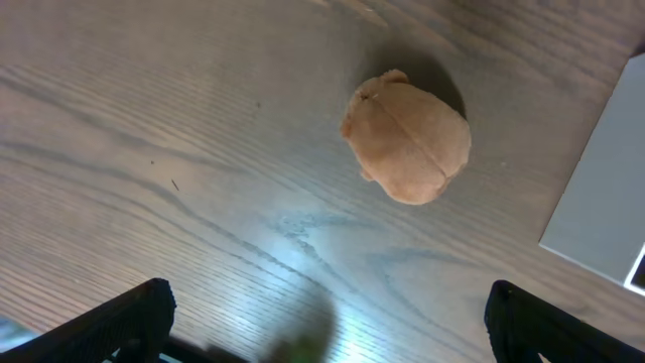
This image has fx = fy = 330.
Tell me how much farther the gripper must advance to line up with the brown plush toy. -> 16.1 centimetres.
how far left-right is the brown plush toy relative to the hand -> 6.0 centimetres to the right.
